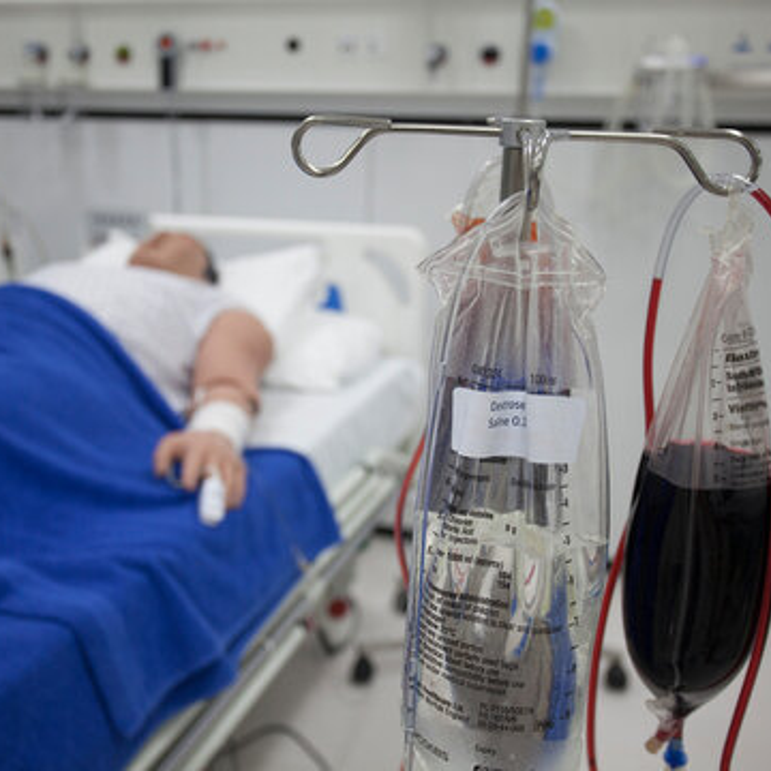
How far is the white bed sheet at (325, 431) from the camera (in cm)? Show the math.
Endpoints: (249, 445), (423, 402)
Physical size: about 38.0 cm
Size in pixels = sqrt((423 - 249)^2 + (445 - 402)^2) = 179 px
Focal length: about 890 px
Depth = focal length * physical size / size in pixels = 890 * 38.0 / 179 = 188.9 cm
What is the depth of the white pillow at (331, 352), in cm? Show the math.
Endpoints: (276, 355), (383, 354)
Physical size: about 24.5 cm
Size in pixels = sqrt((383 - 276)^2 + (355 - 354)^2) = 107 px
Depth = focal length * physical size / size in pixels = 890 * 24.5 / 107 = 203.8 cm
